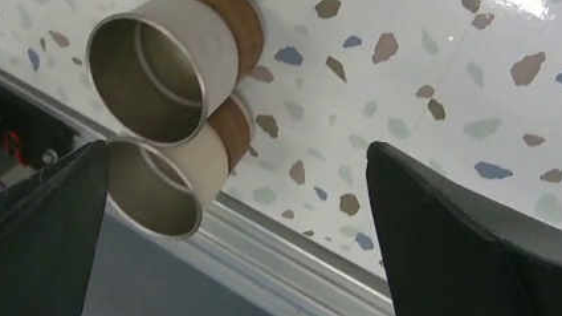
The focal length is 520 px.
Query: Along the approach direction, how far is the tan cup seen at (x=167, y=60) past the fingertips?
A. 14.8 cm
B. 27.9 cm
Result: A. 14.8 cm
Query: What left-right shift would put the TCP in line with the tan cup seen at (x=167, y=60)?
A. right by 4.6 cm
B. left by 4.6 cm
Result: B. left by 4.6 cm
